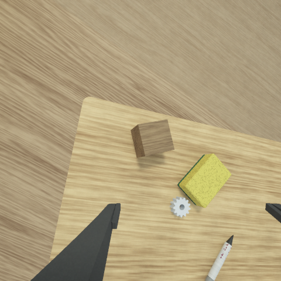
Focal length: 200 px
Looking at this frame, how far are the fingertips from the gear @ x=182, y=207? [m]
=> ~0.311 metres
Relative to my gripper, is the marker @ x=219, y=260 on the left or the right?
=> right
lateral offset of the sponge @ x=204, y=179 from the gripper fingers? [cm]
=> 9.6 centimetres to the right
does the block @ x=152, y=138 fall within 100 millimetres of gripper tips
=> no
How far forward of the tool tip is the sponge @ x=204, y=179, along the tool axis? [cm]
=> ~27.1 centimetres
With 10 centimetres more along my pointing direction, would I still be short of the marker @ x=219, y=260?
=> yes
